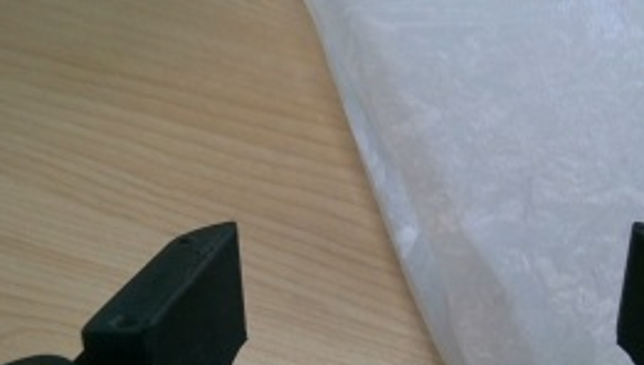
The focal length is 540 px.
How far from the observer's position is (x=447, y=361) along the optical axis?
0.488 feet

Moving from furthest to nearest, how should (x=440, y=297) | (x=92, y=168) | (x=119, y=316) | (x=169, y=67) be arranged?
(x=169, y=67)
(x=92, y=168)
(x=440, y=297)
(x=119, y=316)

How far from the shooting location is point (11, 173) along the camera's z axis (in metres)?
0.232

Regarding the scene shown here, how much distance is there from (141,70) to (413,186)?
0.513ft

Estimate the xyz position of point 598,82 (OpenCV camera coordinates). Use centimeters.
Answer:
(12.7, -4.6, 23.7)

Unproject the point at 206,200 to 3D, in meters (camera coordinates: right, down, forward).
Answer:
(-0.043, 0.007, 0.208)

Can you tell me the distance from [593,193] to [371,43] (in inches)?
5.54

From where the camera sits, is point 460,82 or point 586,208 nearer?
point 586,208

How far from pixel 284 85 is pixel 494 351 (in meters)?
0.161

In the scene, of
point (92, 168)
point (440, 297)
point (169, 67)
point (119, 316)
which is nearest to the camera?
point (119, 316)

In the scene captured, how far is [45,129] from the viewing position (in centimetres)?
25.3

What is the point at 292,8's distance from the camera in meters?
0.315

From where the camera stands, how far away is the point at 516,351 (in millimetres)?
148

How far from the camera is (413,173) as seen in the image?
207mm

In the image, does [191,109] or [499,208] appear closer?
[499,208]

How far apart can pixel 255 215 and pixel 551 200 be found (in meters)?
0.108

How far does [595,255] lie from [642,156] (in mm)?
57

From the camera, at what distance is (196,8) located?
325mm

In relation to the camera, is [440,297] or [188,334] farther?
[440,297]

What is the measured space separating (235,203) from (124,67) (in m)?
0.121

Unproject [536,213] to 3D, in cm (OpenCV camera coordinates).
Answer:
(7.7, 1.1, 18.4)

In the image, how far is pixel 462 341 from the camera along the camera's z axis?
5.99 inches

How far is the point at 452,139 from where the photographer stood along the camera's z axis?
0.218 metres
